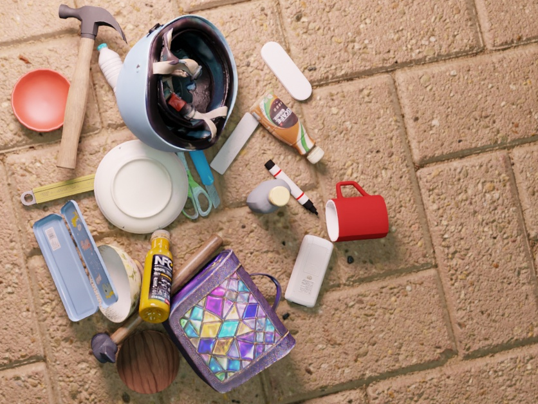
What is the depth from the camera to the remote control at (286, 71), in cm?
117.9
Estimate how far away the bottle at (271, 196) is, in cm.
109.4
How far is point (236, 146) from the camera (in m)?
1.160
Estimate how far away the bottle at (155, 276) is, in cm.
107.7
